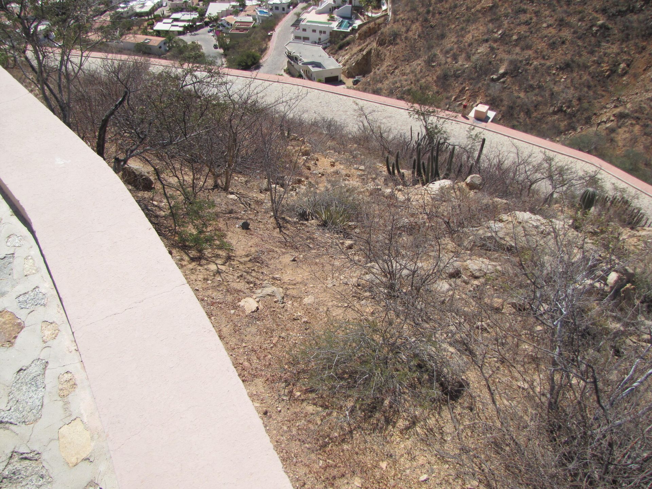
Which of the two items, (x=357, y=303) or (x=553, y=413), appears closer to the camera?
(x=553, y=413)

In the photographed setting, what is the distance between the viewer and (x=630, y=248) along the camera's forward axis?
21.0ft

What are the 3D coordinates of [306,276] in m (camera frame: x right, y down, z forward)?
(-0.19, 0.32, 4.11)

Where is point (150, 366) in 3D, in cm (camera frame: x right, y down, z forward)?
(-62, 44, 147)

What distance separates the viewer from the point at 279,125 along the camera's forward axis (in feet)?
28.5

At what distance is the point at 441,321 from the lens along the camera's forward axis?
335 centimetres

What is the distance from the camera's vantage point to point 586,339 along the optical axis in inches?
130

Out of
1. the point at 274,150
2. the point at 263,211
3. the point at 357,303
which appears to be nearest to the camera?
the point at 357,303

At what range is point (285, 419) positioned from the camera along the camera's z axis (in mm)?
2514

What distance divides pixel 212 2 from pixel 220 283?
68.1 meters

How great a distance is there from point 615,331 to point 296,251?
9.92 feet

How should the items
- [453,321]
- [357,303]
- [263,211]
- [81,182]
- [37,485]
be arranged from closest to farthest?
[37,485]
[81,182]
[453,321]
[357,303]
[263,211]

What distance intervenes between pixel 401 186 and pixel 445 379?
5534 mm

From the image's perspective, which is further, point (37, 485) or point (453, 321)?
point (453, 321)

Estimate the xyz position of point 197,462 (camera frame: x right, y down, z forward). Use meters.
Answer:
(-0.41, 0.69, 1.31)

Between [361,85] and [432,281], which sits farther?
[361,85]

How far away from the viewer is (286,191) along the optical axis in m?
6.05

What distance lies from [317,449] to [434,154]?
908cm

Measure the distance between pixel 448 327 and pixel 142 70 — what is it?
10.2 metres

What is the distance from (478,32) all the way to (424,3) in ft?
16.3

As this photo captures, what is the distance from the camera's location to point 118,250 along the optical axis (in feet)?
5.92

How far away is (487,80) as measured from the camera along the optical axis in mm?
21500

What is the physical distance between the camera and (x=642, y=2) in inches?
803
